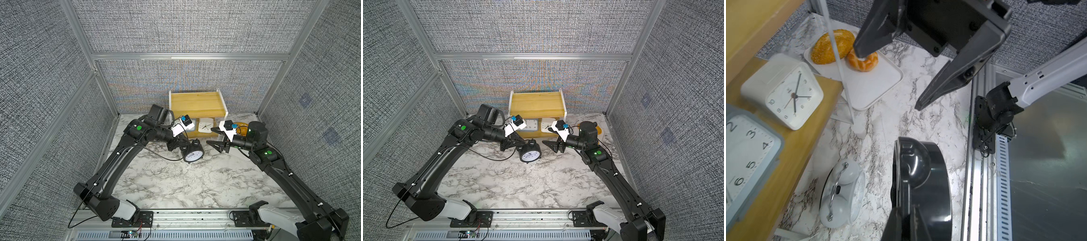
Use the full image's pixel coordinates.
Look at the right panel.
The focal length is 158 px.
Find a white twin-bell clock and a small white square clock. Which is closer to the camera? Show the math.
White twin-bell clock: at (842, 195), depth ≈ 28.4 cm
Small white square clock: at (789, 94), depth ≈ 23.3 cm
Depths: 23.3 < 28.4
Closer: small white square clock
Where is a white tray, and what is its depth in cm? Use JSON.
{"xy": [879, 85], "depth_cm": 53.7}
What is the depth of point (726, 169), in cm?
18.6
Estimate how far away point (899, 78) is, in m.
0.562
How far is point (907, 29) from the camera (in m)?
0.181
